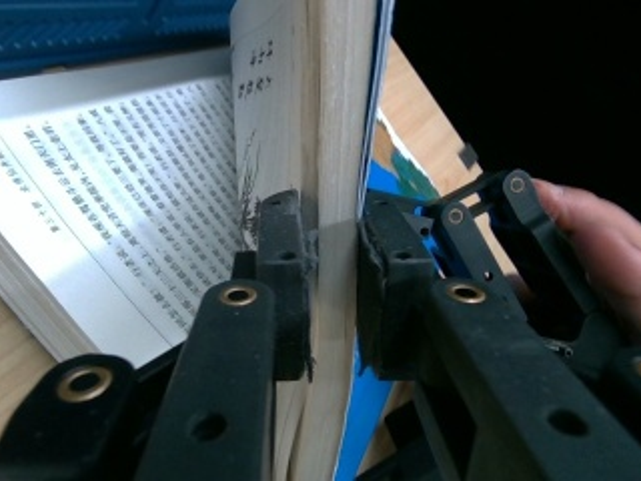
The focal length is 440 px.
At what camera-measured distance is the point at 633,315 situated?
15.8 cm

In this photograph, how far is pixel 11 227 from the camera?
0.12 metres

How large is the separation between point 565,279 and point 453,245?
47 millimetres

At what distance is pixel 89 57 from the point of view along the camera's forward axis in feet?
0.60

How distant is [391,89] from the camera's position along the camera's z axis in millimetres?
397

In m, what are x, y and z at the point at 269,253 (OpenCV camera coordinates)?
(-0.010, 0.002, 0.083)

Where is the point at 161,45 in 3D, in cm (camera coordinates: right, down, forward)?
(-8.0, -9.8, 21.3)

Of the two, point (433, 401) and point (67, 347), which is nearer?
point (433, 401)

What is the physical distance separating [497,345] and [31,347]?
0.14 m

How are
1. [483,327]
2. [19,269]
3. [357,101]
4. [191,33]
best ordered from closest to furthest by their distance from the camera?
[483,327]
[357,101]
[19,269]
[191,33]

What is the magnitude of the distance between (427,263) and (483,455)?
0.107 ft

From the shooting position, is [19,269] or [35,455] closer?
[35,455]

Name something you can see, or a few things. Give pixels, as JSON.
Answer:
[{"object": "open printed pages", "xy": [73, 201]}]

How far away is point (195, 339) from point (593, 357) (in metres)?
0.15

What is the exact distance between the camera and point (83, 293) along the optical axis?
0.13m

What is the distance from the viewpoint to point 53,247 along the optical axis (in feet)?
0.41

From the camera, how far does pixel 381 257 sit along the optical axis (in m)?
0.09

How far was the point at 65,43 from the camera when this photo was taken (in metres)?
0.17
